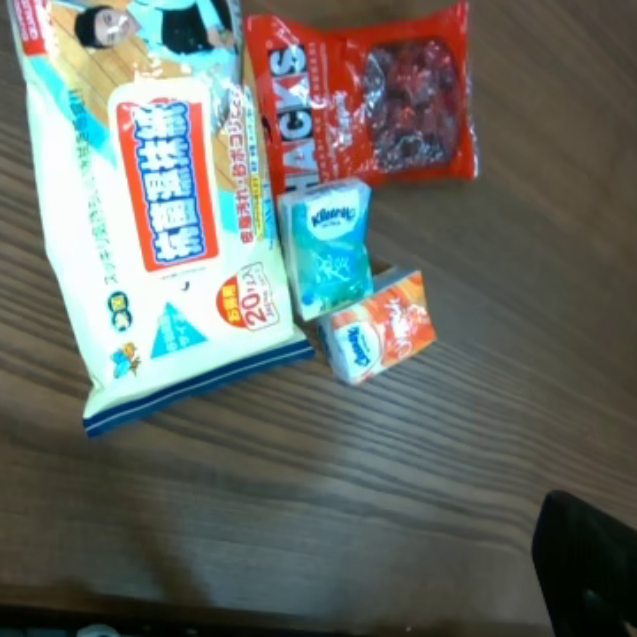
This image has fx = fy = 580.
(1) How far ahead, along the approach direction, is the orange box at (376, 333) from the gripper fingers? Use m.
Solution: Roughly 0.244 metres.
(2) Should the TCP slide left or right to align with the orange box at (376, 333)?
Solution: Right.
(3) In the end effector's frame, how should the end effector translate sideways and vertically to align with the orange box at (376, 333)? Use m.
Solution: Right by 0.078 metres, then down by 0.091 metres.
